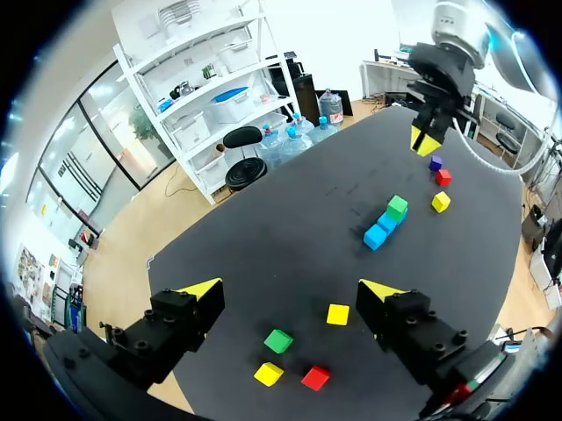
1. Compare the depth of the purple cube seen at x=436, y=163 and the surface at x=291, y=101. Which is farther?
surface at x=291, y=101
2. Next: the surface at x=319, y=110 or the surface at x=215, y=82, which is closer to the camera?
surface at x=215, y=82
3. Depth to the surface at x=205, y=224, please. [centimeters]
45.8
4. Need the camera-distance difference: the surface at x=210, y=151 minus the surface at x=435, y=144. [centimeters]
124.3
